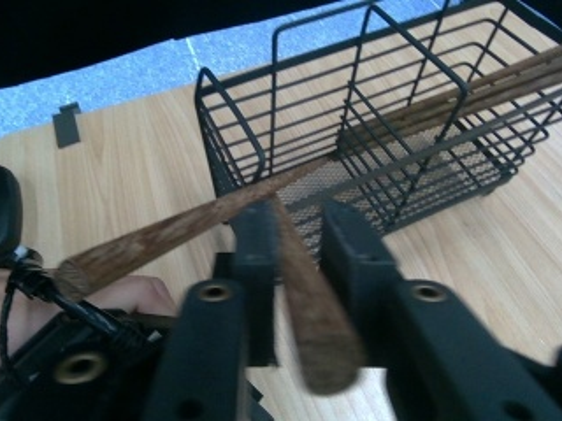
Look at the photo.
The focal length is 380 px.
(1) How far does the camera sit from point (48, 107)?
A. 368 millimeters B. 2335 millimeters C. 1262 millimeters D. 682 millimeters
Solution: C. 1262 millimeters
(2) What's the camera depth reading for point (118, 34)?
A. 753 millimeters B. 524 millimeters C. 365 millimeters D. 1081 millimeters
Solution: D. 1081 millimeters
(3) Who's farther from the camera here, point (383, 279) or point (364, 46)?
A. point (364, 46) B. point (383, 279)
Solution: A. point (364, 46)
